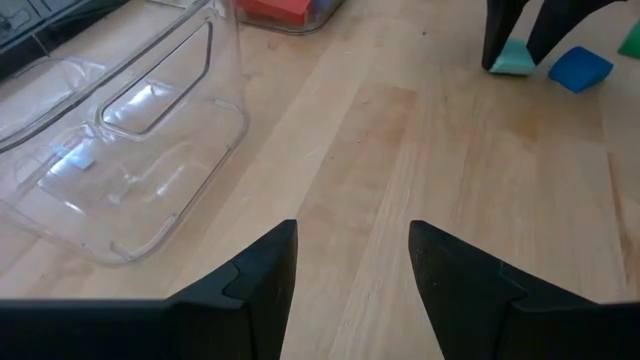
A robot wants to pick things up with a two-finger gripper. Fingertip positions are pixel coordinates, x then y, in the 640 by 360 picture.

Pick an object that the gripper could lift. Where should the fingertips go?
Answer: [[540, 61], [616, 89]]

